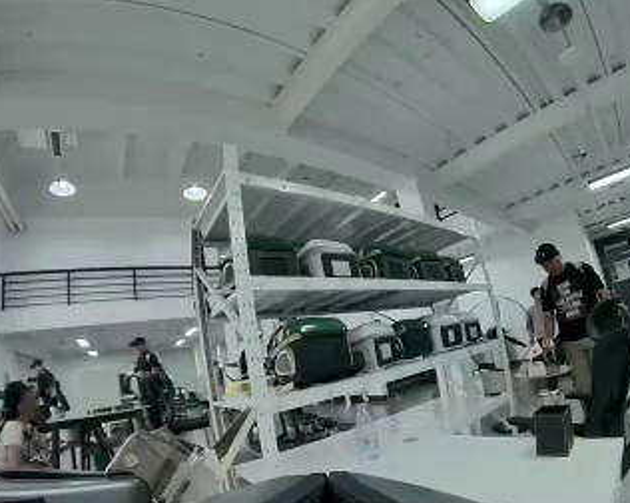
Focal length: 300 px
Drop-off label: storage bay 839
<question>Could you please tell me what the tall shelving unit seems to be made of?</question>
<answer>It seems to be made of white-painted metal.</answer>
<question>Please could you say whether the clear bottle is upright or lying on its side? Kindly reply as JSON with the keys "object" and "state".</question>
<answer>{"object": "clear bottle", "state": "upright"}</answer>
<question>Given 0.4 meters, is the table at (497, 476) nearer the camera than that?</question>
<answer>No.</answer>
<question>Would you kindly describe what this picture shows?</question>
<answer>It shows a bright indoor workspace with a white shelving rack holding green and white cases, a white table in front, and several people around the room.</answer>
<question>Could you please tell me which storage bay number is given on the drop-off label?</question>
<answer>Storage bay 839</answer>
